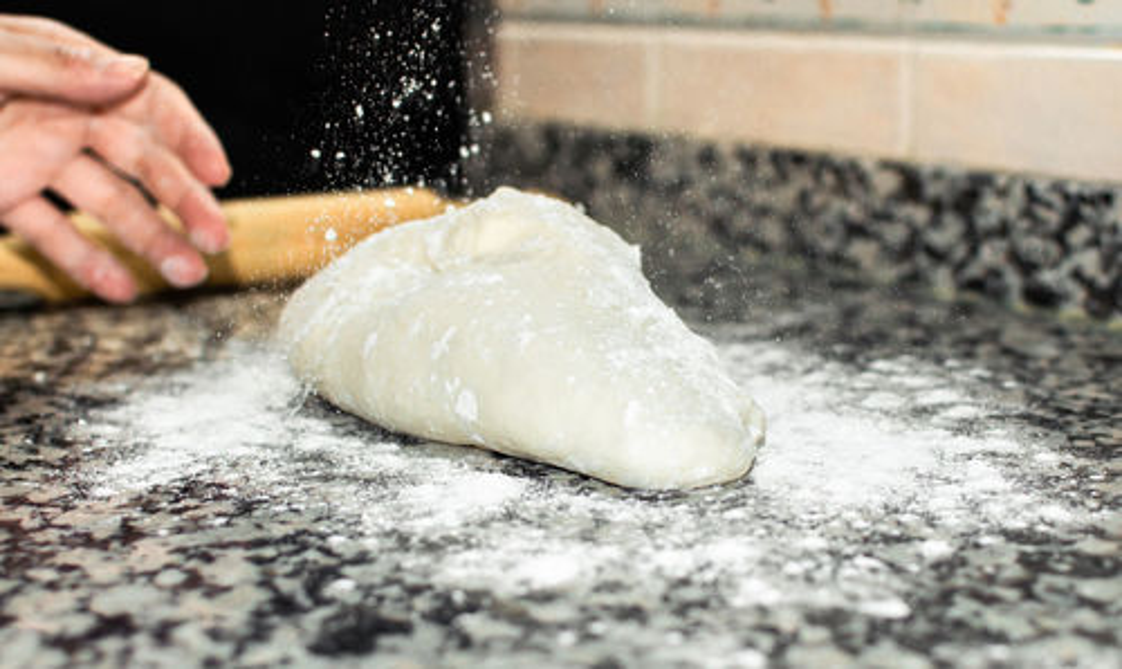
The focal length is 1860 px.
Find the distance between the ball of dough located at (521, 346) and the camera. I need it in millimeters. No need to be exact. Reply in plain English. The ball of dough located at (521, 346) sits about 805 millimetres away.
